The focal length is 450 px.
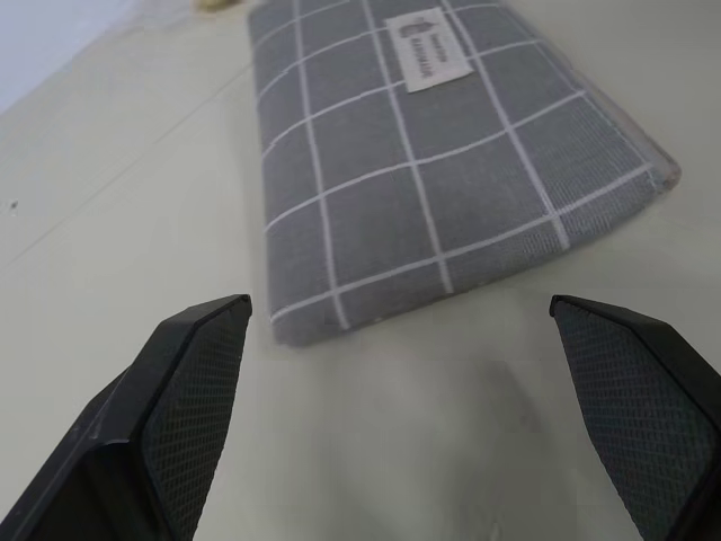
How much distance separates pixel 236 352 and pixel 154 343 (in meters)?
0.024

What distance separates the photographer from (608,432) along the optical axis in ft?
0.263

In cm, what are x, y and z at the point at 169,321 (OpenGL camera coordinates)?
(-3.2, -0.8, -7.6)

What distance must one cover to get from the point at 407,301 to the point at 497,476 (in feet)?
0.170

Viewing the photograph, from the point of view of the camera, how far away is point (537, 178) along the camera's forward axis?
12.8 centimetres

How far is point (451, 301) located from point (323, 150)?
3.05 inches

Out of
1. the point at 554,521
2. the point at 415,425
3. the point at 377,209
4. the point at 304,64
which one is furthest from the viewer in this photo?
the point at 304,64

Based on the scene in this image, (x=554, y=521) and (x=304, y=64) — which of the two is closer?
(x=554, y=521)

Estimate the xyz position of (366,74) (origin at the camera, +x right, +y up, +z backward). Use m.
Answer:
(0.003, 0.079, -0.178)

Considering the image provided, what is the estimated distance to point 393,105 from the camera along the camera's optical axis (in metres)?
0.164

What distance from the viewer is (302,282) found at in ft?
0.487

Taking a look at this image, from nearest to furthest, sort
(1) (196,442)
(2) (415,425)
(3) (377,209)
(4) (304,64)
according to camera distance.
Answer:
1. (1) (196,442)
2. (2) (415,425)
3. (3) (377,209)
4. (4) (304,64)

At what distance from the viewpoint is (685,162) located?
121mm

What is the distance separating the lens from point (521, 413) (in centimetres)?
10.6

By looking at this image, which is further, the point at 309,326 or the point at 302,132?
the point at 302,132

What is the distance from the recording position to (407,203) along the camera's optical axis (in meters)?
0.142

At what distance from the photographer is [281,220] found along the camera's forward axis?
16.6 centimetres

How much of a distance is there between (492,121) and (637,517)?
115mm

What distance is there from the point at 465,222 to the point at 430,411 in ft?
0.179

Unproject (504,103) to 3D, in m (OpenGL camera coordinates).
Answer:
(0.047, 0.056, -0.147)

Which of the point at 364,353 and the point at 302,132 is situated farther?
the point at 302,132

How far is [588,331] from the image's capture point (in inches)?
3.48

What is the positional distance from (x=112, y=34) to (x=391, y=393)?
1.932 ft
